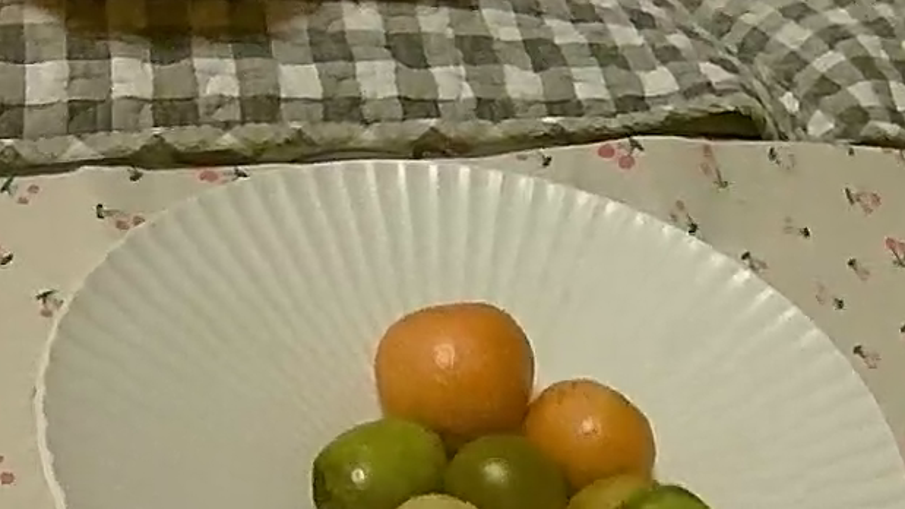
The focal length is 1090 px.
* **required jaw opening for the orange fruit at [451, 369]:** 40 millimetres
